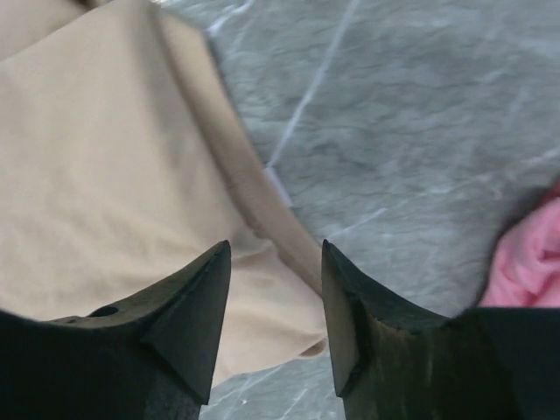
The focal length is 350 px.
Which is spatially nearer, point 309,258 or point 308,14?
point 308,14

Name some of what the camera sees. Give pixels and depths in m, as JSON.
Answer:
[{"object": "tan t-shirt", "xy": [106, 192], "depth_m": 0.198}, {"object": "pink t-shirt", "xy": [536, 254], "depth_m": 0.213}]

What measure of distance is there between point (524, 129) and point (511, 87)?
0.032 meters

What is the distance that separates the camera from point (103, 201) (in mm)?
200

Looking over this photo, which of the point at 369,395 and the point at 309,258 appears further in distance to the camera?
the point at 309,258

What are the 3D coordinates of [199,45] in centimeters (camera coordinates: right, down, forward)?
(-4.4, -8.2, 17.3)

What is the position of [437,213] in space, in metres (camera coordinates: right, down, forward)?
(0.105, 0.003, 0.240)

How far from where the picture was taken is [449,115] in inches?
8.25

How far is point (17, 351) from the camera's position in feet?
0.119

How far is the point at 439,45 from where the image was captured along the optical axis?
19.0cm

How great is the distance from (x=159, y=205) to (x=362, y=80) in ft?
0.454

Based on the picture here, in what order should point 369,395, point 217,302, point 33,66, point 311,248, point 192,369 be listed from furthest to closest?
point 311,248
point 33,66
point 217,302
point 192,369
point 369,395

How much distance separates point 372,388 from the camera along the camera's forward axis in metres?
0.063

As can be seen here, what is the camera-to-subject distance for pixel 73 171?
190 millimetres

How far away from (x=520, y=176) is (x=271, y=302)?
19.3cm

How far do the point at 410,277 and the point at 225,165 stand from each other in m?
0.164

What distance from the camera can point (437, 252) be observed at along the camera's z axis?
25.5cm

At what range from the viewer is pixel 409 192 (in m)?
0.229
